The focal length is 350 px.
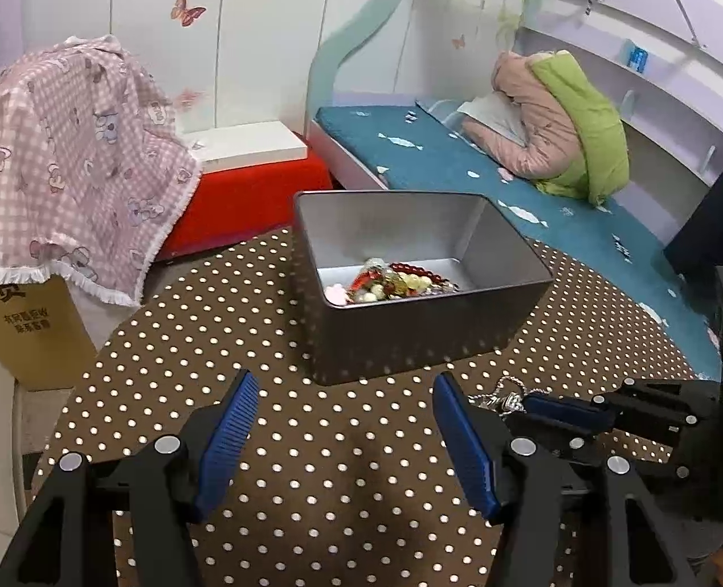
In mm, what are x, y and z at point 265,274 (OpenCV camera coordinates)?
(-69, -13, 245)

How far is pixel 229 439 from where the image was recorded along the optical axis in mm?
88

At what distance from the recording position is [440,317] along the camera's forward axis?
0.173 meters

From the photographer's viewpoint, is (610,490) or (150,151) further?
(150,151)

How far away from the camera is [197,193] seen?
3.223ft

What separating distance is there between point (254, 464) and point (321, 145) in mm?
1312

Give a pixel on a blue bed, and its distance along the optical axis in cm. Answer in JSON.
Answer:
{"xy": [459, 161], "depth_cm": 115.3}

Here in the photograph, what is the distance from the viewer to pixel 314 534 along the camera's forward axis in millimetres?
135

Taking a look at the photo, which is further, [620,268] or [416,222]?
[620,268]

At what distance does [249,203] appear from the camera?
1.114 m

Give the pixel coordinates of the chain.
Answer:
[507,397]

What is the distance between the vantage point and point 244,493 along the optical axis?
0.143 m

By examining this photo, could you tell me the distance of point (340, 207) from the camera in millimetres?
217

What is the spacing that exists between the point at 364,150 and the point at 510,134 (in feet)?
1.955

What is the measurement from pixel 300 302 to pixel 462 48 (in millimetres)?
1747

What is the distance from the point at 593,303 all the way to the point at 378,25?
138.6 centimetres

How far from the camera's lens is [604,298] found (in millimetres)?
300

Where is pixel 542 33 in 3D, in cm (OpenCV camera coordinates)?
(96.2, -133.2, 125.2)

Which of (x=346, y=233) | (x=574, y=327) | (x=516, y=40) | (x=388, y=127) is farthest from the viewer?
(x=516, y=40)
